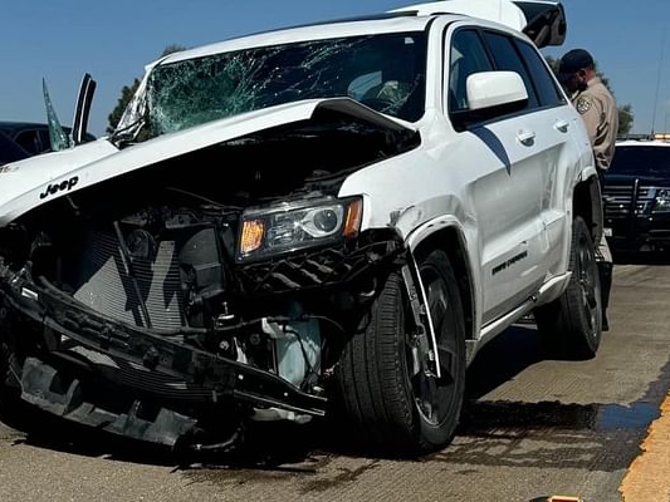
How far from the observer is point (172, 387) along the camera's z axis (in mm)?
3905

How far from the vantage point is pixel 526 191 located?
5524 mm

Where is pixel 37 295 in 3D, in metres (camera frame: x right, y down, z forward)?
(-1.02, 0.15, 3.91)

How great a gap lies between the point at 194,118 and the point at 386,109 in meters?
0.99

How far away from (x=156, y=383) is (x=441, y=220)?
1.22 metres

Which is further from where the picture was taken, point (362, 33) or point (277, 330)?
point (362, 33)

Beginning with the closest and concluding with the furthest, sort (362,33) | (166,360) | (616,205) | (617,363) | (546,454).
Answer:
1. (166,360)
2. (546,454)
3. (362,33)
4. (617,363)
5. (616,205)

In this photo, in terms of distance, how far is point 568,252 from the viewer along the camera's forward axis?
20.6ft

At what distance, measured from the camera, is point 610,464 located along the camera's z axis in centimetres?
429

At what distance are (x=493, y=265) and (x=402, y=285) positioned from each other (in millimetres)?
1001

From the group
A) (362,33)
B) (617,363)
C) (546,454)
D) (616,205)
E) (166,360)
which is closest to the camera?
(166,360)

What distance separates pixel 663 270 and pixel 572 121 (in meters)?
8.09

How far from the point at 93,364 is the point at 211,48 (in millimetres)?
2315

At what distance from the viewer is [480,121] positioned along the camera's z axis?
5.20m

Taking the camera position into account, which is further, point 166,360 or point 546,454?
point 546,454

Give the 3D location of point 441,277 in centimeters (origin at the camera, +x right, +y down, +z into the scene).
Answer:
(41, 10, 443)

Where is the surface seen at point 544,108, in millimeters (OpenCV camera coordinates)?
(1155, -786, 6400)

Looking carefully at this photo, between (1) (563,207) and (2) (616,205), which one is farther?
(2) (616,205)

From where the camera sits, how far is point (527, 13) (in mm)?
9122

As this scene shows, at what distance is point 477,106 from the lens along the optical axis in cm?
484

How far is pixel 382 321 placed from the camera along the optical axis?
3.93m

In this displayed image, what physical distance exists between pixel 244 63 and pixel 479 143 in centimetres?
128

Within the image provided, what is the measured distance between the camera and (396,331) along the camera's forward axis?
3957 mm
